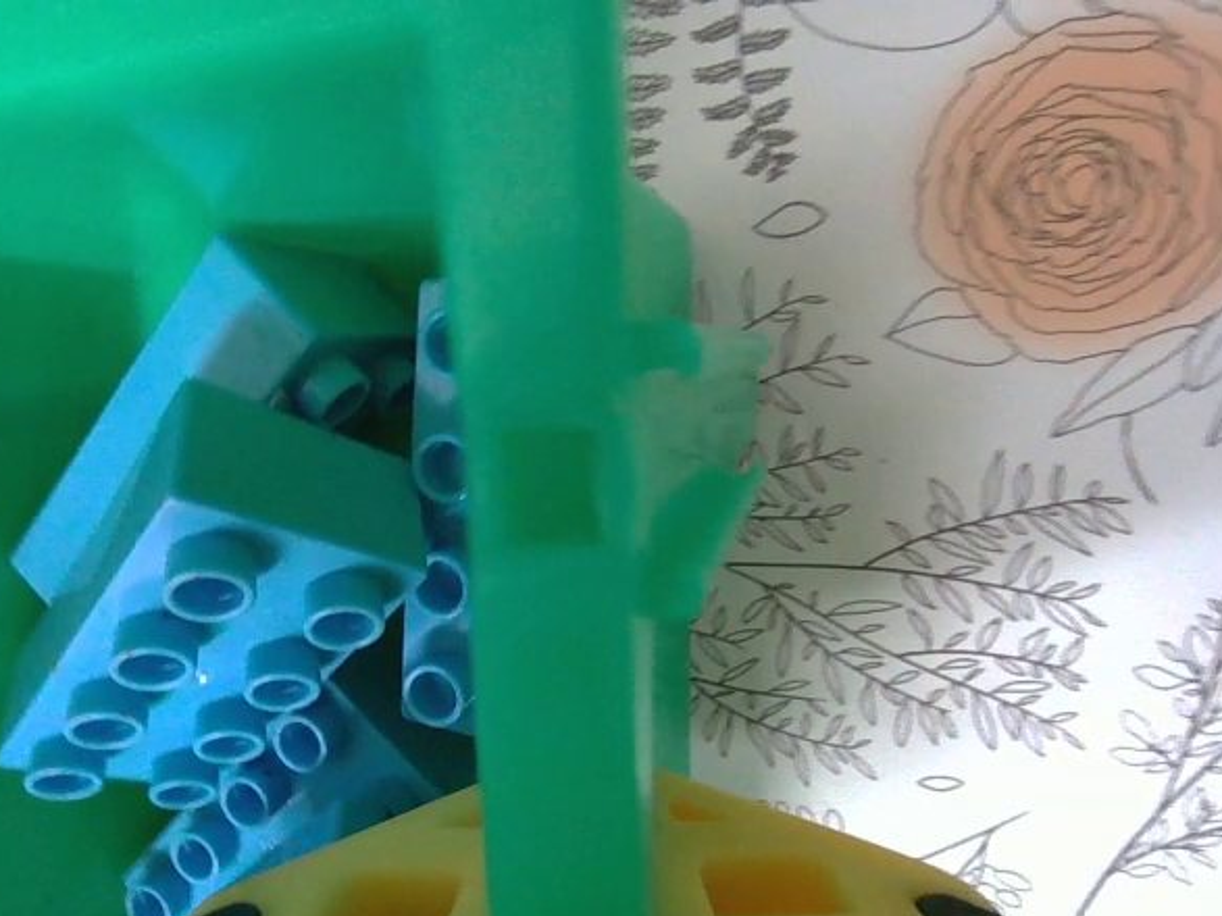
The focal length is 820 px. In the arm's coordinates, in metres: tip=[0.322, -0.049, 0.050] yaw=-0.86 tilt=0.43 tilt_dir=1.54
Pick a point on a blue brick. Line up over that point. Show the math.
Blue brick: pixel (284, 327)
Where the gripper would land: (648, 706)
Offset right in the image ~ -0.047 m
Offset up in the image ~ 0.056 m
Image right, in the arm's axes = (cos(yaw), sin(yaw)) = (cos(-0.86), sin(-0.86)) = (0.652, -0.758)
Image up, in the arm's axes = (-sin(yaw), cos(yaw)) = (0.758, 0.652)
Move = offset right * image right + offset up * image up = -0.047 * (0.652, -0.758) + 0.056 * (0.758, 0.652) = (0.012, 0.072) m
New position = tip + move = (0.322, -0.049) + (0.012, 0.072) = (0.334, 0.023) m
Distance to move = sqrt(0.012**2 + 0.072**2) = 0.073 m
Lined up before the move (within 0.02 m)? 0.073 >= 0.02, so no
